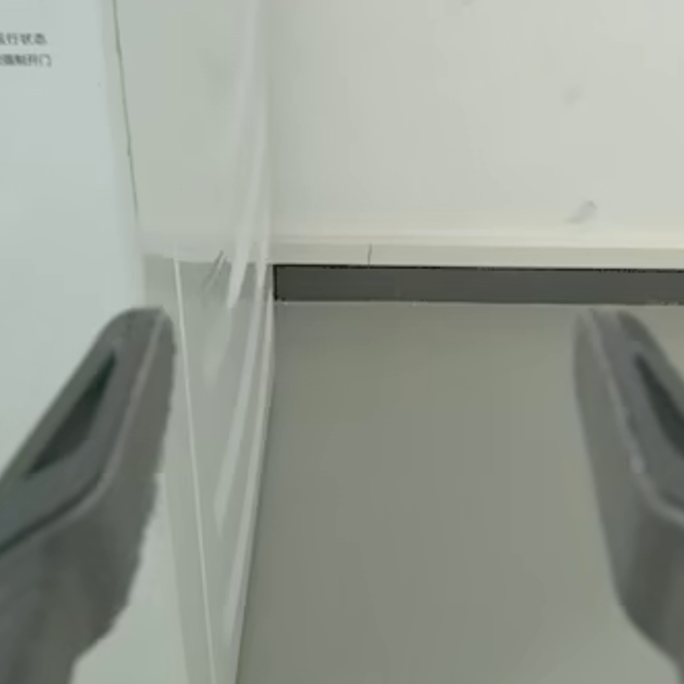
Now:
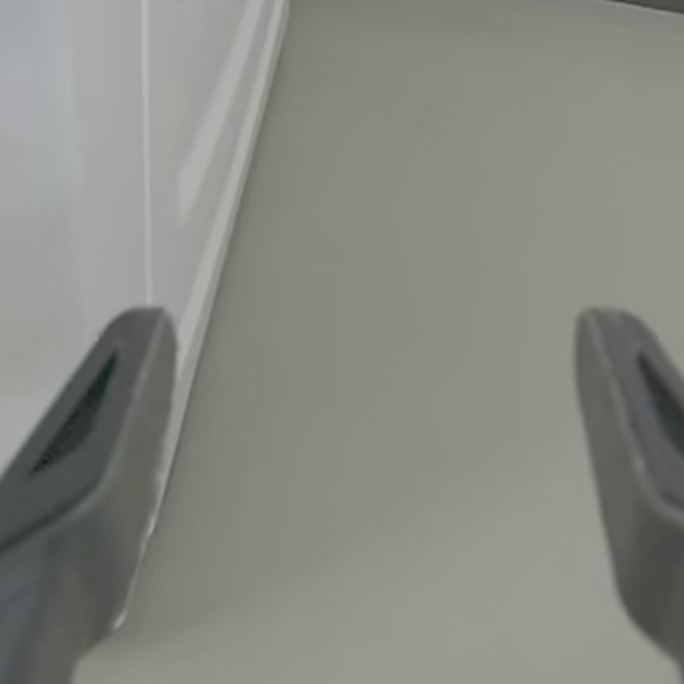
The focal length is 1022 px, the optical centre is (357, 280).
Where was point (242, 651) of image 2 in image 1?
out of view
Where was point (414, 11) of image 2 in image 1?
[376, 338]
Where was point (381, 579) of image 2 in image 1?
out of view
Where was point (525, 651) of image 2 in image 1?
out of view
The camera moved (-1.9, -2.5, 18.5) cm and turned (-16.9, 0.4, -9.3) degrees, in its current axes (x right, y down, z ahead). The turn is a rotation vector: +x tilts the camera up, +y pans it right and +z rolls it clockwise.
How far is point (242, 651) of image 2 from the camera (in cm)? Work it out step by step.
Match in image 1: out of view, so can't triangulate
Depth by eye ≈ 45.8 cm
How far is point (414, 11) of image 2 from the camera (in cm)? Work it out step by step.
Match in image 1: (376, 338)
Lens distortion: small
With the camera's turn undone = (376, 338) rotated by (16.9, -0.4, 9.3) degrees = (384, 35)
Parallax in x = 384 - 414 = -30 px
Pixels from centre = 384 - 357 = 27 px
Depth = (focal length × move right - pixels from centre × move ahead) / parallax = (1022 × (-1.9) - 27 × 18.5) / (-30) = (-1941.8 - 499.5) / (-30) = -2441.3 / (-30) = 81.4 cm
